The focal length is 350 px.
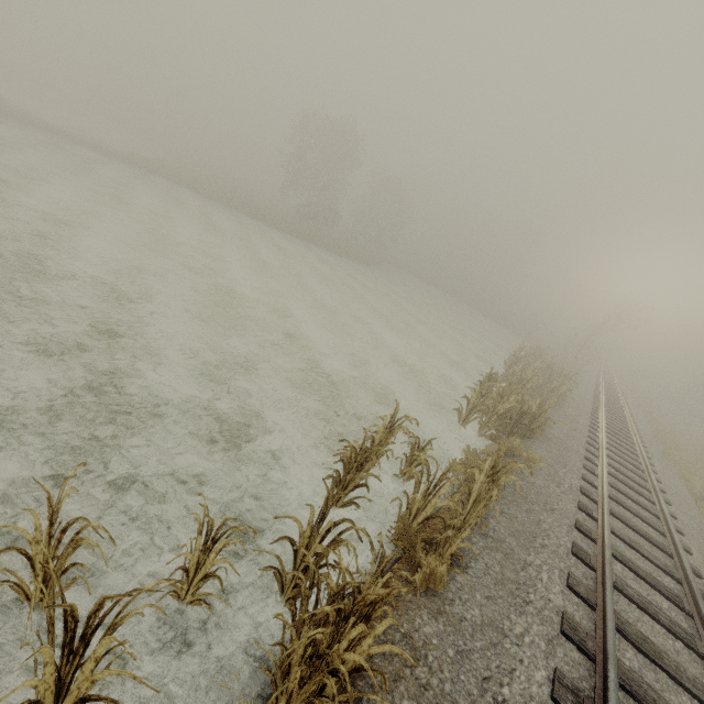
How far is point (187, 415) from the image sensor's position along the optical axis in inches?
246

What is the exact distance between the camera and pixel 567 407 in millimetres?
17172

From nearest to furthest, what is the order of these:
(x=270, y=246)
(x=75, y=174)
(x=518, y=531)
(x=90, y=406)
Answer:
(x=90, y=406), (x=518, y=531), (x=75, y=174), (x=270, y=246)

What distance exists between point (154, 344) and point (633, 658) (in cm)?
948

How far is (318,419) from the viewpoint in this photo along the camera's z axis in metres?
8.00

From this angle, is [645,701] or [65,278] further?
[65,278]

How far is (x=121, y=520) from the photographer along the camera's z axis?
4.17 metres

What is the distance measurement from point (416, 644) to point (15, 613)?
372 cm

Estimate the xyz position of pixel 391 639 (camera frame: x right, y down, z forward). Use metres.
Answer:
(0.40, 2.93, 3.59)

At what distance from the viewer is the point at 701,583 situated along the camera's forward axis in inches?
279

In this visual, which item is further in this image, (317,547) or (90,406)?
(90,406)

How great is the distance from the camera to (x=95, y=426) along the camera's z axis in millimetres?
5172

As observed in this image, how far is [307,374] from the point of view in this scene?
32.1ft

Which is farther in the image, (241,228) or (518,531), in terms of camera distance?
(241,228)

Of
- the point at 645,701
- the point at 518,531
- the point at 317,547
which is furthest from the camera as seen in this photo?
the point at 518,531

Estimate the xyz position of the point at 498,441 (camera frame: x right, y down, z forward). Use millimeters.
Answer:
(4374, 2670, 10484)

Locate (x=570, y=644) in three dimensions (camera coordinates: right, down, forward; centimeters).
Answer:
(265, 354, 427)

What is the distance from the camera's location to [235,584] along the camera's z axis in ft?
13.5

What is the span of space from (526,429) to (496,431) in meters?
0.89

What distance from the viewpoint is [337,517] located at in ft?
18.7

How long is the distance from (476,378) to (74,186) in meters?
20.7

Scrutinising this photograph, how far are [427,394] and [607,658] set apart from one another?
8.74m
